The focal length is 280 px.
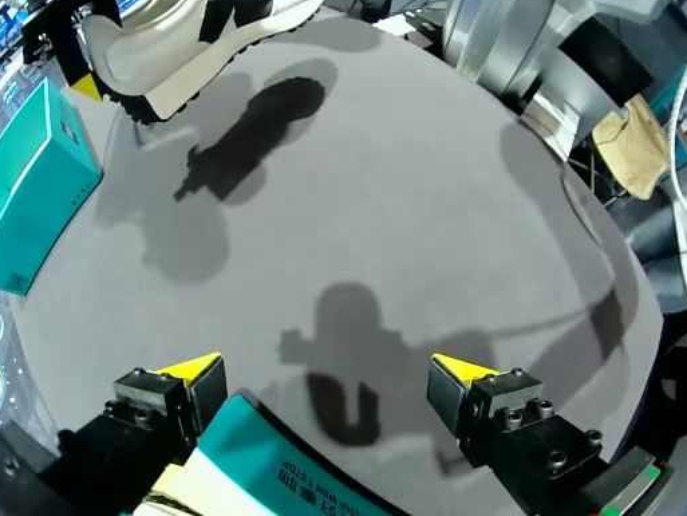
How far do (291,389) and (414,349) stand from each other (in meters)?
0.14

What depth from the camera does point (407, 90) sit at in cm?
39.8

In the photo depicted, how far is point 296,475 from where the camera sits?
200 mm

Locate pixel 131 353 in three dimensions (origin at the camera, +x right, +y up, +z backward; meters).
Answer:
(-0.270, -0.122, -0.273)

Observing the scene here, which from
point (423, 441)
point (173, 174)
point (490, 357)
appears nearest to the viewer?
point (423, 441)

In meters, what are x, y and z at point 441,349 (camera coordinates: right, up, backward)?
(0.111, -0.103, -0.298)

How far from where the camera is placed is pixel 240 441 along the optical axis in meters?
0.19

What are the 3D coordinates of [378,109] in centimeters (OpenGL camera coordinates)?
(5.2, 22.3, -38.2)

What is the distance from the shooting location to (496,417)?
0.07 metres

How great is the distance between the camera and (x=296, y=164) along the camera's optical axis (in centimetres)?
34.9

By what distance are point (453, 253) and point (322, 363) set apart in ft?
0.66

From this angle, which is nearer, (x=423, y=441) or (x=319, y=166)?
(x=423, y=441)

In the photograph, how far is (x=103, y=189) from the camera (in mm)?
330

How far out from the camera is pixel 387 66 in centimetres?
41.3

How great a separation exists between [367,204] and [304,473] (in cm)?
30.7

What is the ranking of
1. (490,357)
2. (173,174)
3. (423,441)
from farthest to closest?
1. (173,174)
2. (490,357)
3. (423,441)

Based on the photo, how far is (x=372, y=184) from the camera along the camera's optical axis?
0.35 m

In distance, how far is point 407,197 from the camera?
1.128ft

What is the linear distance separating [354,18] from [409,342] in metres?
0.65

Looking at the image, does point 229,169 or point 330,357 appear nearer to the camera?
point 330,357

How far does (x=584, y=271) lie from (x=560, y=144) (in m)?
0.60

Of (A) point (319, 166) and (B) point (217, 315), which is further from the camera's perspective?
(A) point (319, 166)

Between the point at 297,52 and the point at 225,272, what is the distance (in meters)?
0.41
